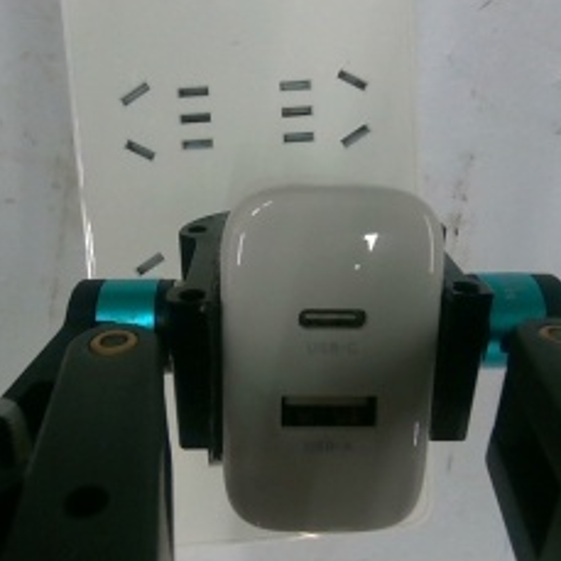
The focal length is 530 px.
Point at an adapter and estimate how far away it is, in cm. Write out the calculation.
Pixel: (331, 248)
Edges: (331, 187), (331, 530)
Size in the image = 530 - 187 = 343 px
Actual size ~ 5.8 cm
Distance from the camera = focal length * actual size / size in the image = 530 * 5.8 / 343 = 9.0 cm
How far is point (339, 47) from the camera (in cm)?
13.2
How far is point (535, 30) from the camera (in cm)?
16.1
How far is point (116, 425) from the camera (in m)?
0.06
